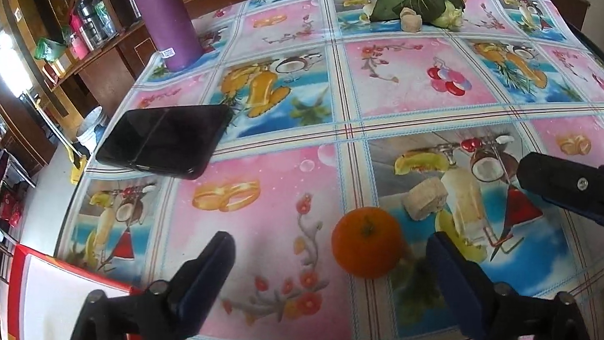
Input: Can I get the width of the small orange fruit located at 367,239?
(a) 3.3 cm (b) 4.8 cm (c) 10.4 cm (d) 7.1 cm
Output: (a) 3.3 cm
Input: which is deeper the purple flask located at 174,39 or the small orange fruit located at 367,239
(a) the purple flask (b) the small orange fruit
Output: (a) the purple flask
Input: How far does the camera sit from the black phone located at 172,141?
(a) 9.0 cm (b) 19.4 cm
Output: (b) 19.4 cm
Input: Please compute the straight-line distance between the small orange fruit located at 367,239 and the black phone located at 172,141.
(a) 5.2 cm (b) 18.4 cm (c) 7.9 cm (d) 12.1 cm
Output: (b) 18.4 cm
